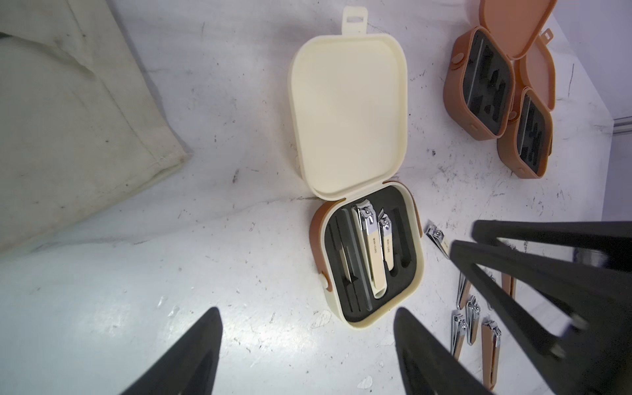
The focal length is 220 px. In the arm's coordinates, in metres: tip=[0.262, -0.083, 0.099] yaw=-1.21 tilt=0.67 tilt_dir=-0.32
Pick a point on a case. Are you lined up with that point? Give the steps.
Case: pixel (347, 78)
Where the gripper would land if it went straight down: (261, 268)
Offset right in the picture ≈ 0.057 m
Offset up in the picture ≈ 0.136 m
Picture right, in the arm's axes = (cos(yaw), sin(yaw)) = (cos(-1.21), sin(-1.21)) = (0.353, -0.936)
Picture up, in the arm's axes = (-sin(yaw), cos(yaw)) = (0.936, 0.353)
Move = offset right · picture right + offset up · picture up = 0.057 · (0.353, -0.936) + 0.136 · (0.936, 0.353) = (0.147, -0.005) m
Target = tip + move = (0.262, -0.083) + (0.147, -0.005) = (0.409, -0.088) m
Distance to move = √(0.147² + (-0.005)²) = 0.147 m
Lined up (within 0.02 m)? 0.147 ≥ 0.02, so no
